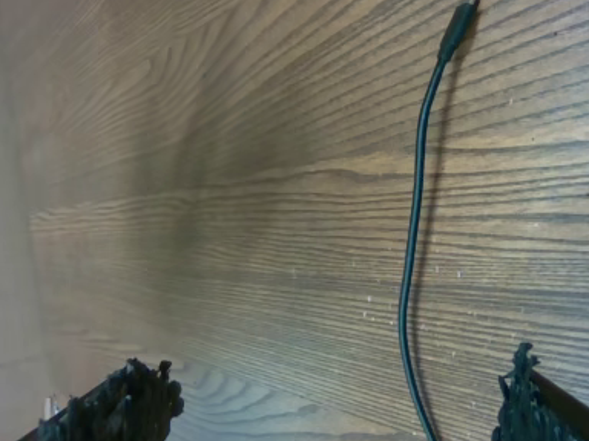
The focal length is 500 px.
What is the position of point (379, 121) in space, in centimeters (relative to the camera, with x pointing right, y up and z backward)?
(4.8, 5.5, -27.2)

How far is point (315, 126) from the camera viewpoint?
311mm

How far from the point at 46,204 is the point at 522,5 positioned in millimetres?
714

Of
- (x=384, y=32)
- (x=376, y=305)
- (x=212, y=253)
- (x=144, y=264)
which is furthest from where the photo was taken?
(x=144, y=264)

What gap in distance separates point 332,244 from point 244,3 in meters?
0.181

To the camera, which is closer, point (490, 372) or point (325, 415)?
point (490, 372)

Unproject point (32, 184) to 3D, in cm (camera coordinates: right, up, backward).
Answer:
(-39.7, 5.6, -79.5)

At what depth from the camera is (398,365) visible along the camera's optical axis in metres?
0.284

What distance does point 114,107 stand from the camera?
53.3 centimetres

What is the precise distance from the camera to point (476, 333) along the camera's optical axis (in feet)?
0.796

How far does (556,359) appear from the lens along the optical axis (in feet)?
0.699

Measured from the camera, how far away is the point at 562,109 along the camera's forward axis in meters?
0.198

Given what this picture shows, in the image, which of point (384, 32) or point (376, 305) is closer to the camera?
point (384, 32)

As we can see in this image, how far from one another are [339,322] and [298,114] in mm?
136

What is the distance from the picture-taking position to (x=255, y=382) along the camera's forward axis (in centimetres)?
39.6

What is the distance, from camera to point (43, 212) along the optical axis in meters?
0.768

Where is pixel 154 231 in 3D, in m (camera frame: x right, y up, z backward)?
(-0.135, -0.011, -0.498)

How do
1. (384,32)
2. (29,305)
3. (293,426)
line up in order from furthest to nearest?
(29,305) → (293,426) → (384,32)

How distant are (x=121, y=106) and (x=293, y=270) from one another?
289 mm

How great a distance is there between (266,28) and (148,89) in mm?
179

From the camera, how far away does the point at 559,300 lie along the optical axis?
209mm

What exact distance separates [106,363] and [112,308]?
87 millimetres

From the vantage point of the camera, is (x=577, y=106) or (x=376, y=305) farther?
(x=376, y=305)
